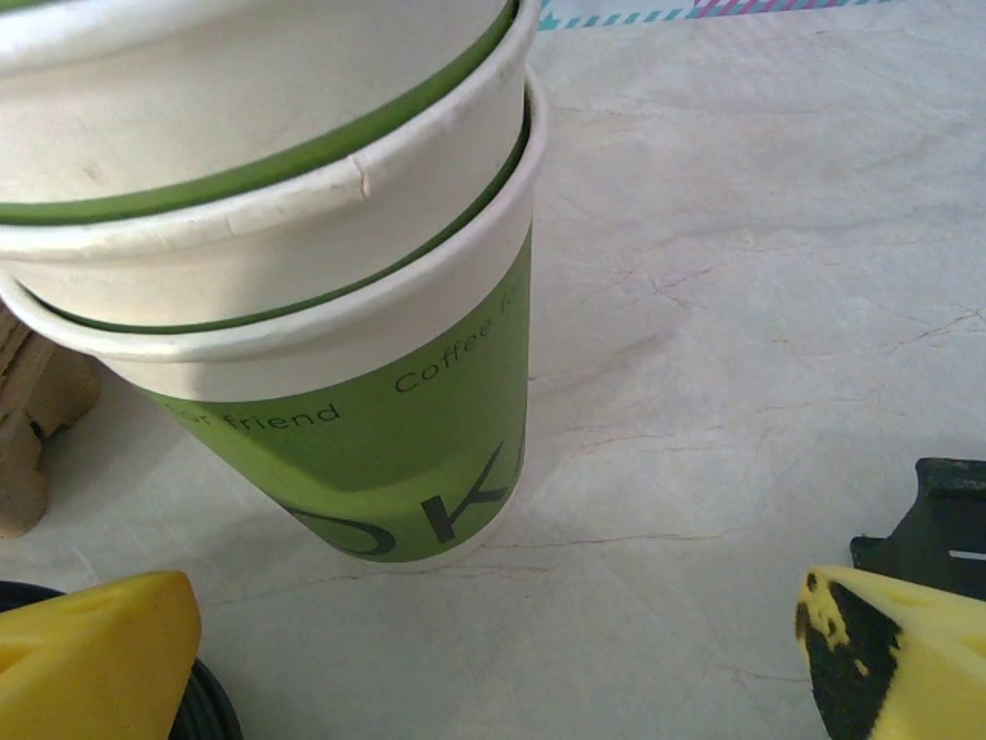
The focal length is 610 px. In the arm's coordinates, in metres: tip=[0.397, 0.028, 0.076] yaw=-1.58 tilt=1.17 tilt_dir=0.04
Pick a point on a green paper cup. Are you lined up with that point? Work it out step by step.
Green paper cup: at (372, 407)
Spot straight below the gripper: (525, 699)
Error right in the picture ≈ -0.016 m
Error up in the picture ≈ 0.022 m
Picture right, in the arm's axes = (cos(yaw), sin(yaw)) = (cos(-1.58), sin(-1.58)) = (-0.009, -1.000)
Picture up, in the arm's axes = (-sin(yaw), cos(yaw)) = (1.000, -0.009)
Move = error right × picture right + error up × picture up = -0.016 × (-0.009, -1.000) + 0.022 × (1.000, -0.009) = (0.022, 0.016) m
Goal = tip + move = (0.397, 0.028) + (0.022, 0.016) = (0.419, 0.044) m
Length of the move = √(0.022² + 0.016²) = 0.027 m
Lined up (within 0.02 m)? 0.027 ≥ 0.02, so no
